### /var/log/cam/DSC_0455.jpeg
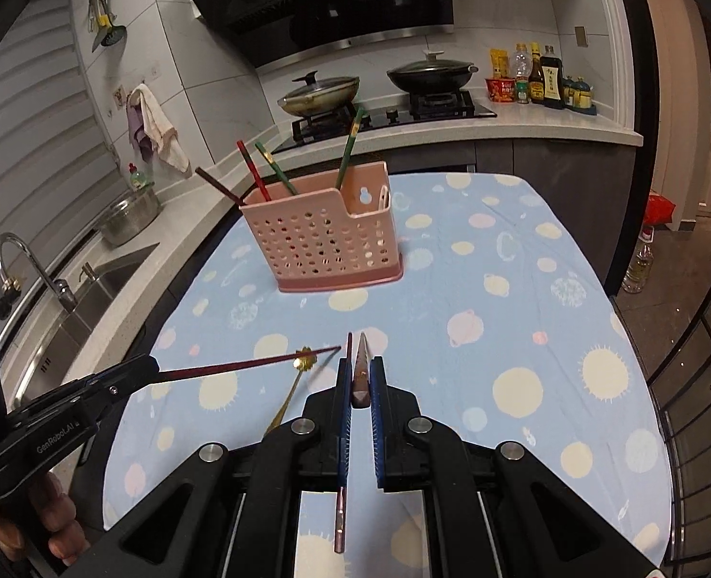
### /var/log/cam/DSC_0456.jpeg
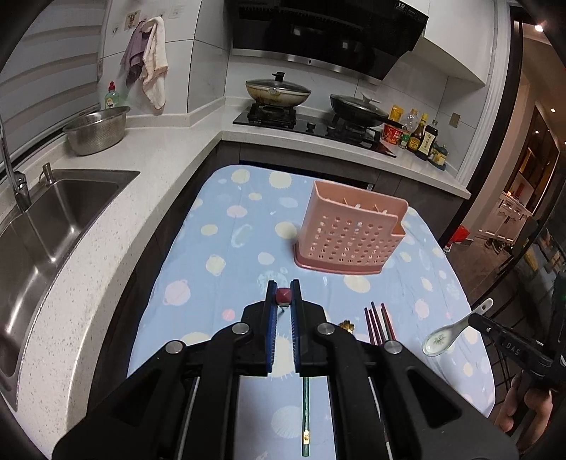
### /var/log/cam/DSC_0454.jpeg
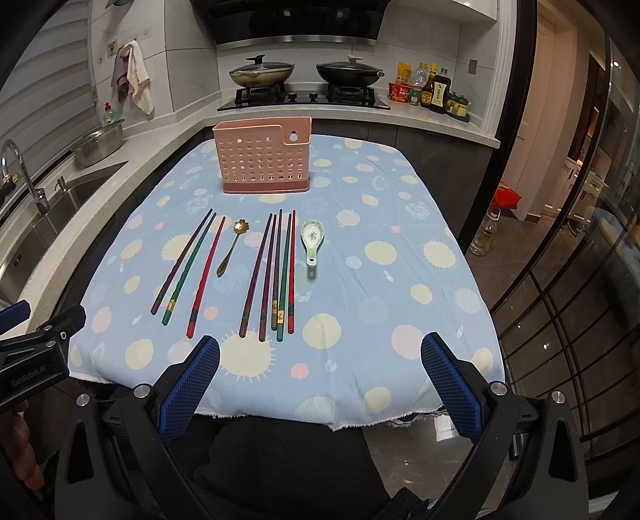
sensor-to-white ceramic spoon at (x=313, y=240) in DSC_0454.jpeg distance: 392 millimetres
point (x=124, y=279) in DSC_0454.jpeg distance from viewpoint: 321 millimetres
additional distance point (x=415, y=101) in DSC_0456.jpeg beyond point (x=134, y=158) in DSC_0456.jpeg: 623 millimetres
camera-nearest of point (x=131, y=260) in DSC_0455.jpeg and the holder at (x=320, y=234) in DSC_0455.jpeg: the holder at (x=320, y=234) in DSC_0455.jpeg
